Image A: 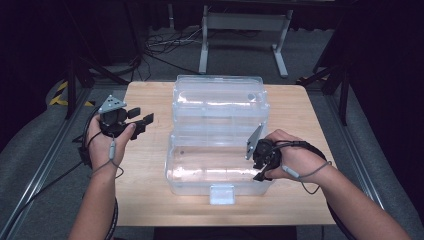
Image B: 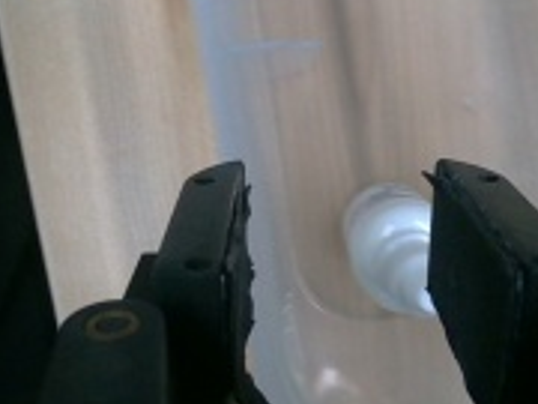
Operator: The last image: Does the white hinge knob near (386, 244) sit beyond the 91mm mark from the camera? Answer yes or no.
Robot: yes
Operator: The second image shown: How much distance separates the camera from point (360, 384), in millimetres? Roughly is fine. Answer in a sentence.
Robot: Looking through the camera, point (360, 384) is about 240mm away.
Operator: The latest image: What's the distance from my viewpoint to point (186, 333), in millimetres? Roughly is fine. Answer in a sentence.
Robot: From the lens, point (186, 333) is about 77mm away.
